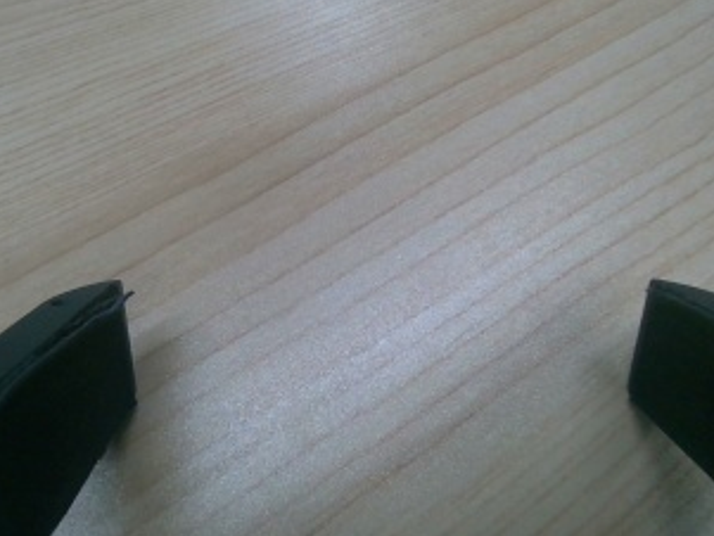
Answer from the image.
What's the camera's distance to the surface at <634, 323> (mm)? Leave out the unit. 106
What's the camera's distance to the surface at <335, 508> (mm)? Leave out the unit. 88
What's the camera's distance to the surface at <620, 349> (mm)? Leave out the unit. 103
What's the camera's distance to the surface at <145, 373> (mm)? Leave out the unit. 96
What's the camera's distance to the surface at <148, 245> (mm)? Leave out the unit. 109
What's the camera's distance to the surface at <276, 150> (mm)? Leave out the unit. 121
